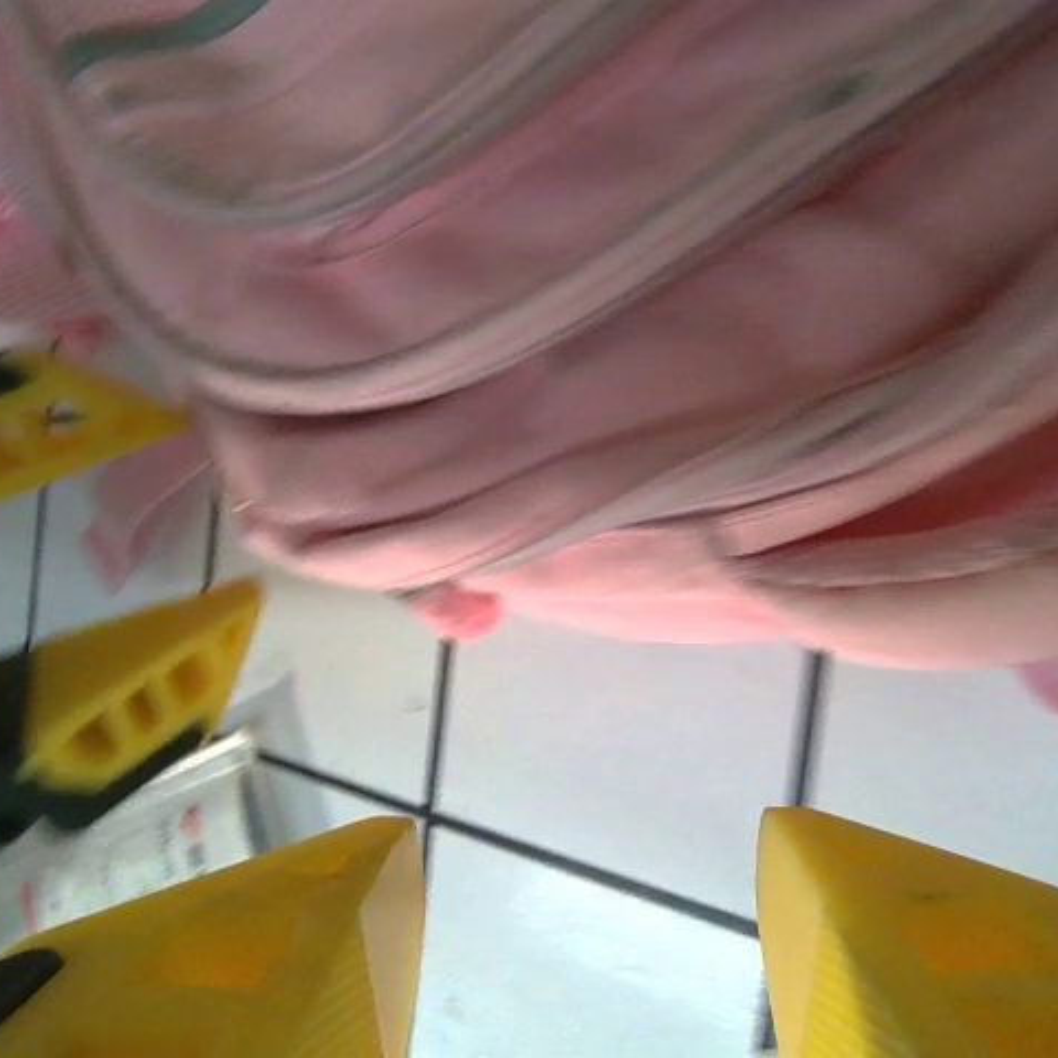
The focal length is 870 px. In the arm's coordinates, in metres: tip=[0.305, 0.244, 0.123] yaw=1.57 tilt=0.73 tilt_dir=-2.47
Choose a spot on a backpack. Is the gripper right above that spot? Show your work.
Backpack: pixel (741, 329)
Spot straight below the gripper: (829, 728)
Offset right in the picture: about 0.004 m
Offset up in the picture: about 0.072 m
Picture right, in the arm's axes = (cos(yaw), sin(yaw)) = (cos(1.57), sin(1.57)) = (0.001, 1.000)
Picture up, in the arm's axes = (-sin(yaw), cos(yaw)) = (-1.000, 0.001)
Move = offset right * picture right + offset up * picture up = 0.004 * (0.001, 1.000) + 0.072 * (-1.000, 0.001) = (-0.072, 0.004) m
Goal = tip + move = (0.305, 0.244) + (-0.072, 0.004) = (0.233, 0.248) m
Distance to move = sqrt((-0.072)^2 + 0.004^2) = 0.072 m
Lined up (within 0.02 m)? 0.072 >= 0.02, so no
